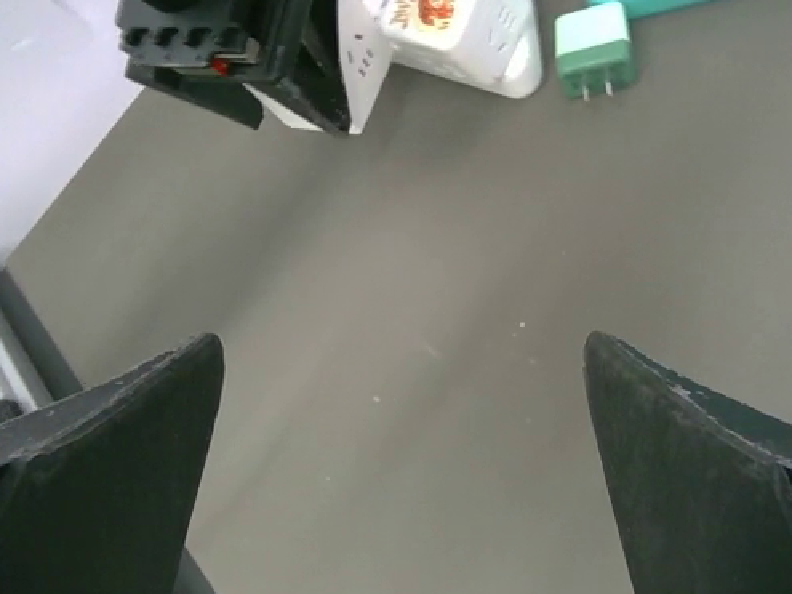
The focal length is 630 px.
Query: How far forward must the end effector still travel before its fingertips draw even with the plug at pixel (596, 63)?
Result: Something like 23.1 cm.
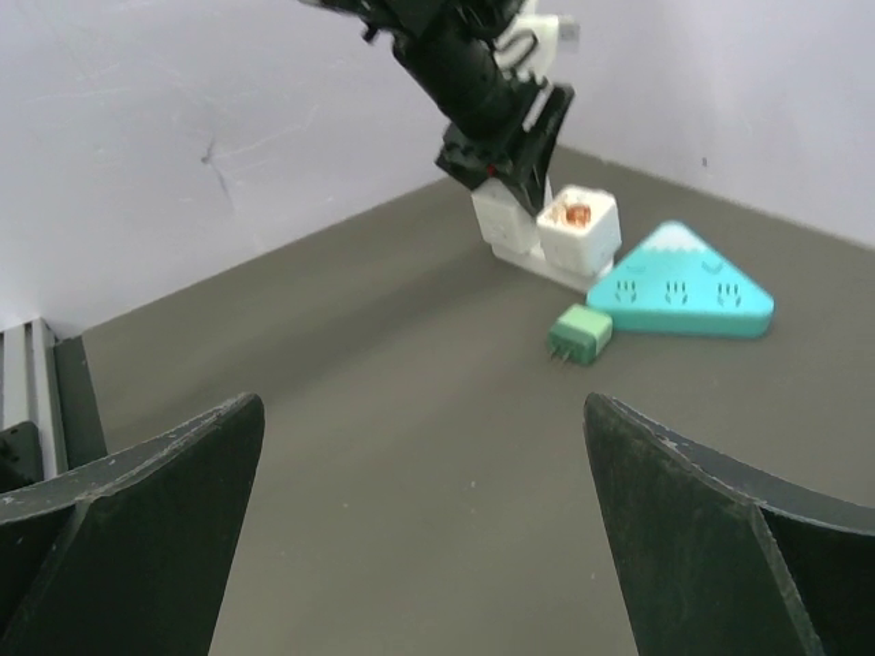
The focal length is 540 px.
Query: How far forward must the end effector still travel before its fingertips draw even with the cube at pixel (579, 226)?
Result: Something like 30.0 cm.
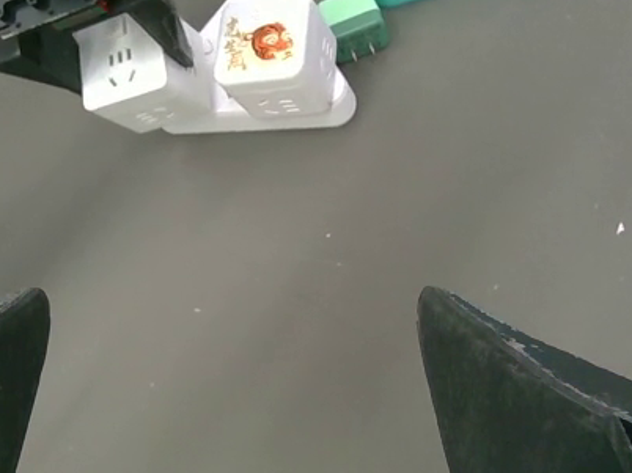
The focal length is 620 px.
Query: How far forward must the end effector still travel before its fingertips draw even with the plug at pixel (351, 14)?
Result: Something like 30.5 cm.
